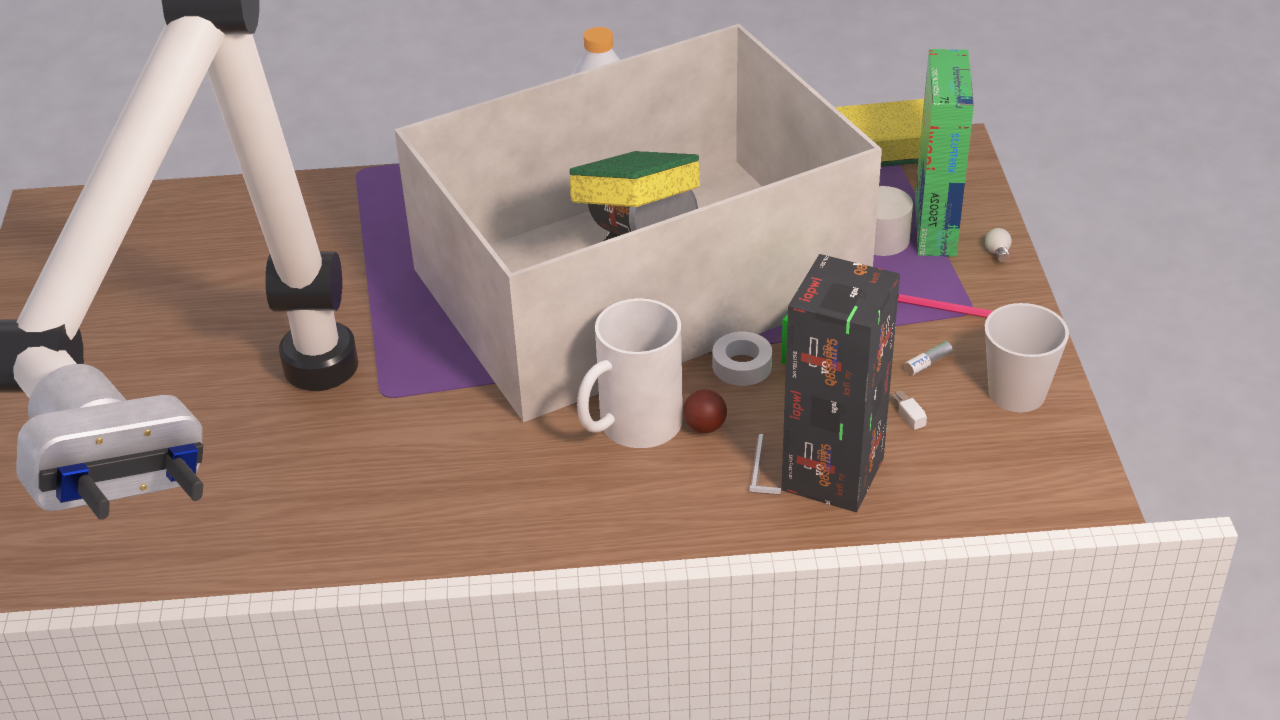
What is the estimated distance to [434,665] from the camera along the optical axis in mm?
1351

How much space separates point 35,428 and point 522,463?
1.650 ft

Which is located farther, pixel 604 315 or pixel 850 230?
pixel 850 230

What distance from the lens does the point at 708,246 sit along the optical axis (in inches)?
63.01

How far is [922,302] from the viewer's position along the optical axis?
67.80 inches

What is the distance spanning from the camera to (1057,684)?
142.9 centimetres

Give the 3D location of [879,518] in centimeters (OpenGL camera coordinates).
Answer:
(20.6, -13.6, -151.8)

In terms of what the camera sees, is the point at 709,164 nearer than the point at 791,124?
No

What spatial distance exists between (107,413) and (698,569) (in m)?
0.438

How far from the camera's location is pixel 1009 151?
9.897 feet

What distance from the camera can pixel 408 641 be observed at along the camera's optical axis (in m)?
1.330

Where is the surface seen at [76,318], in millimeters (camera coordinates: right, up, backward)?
(-418, 31, -1309)

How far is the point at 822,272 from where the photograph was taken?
1437 millimetres

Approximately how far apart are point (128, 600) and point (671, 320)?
52.0cm

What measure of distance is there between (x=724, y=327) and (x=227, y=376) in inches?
18.69

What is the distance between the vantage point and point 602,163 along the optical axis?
64.00 inches

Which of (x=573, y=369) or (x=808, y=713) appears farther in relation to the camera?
(x=573, y=369)
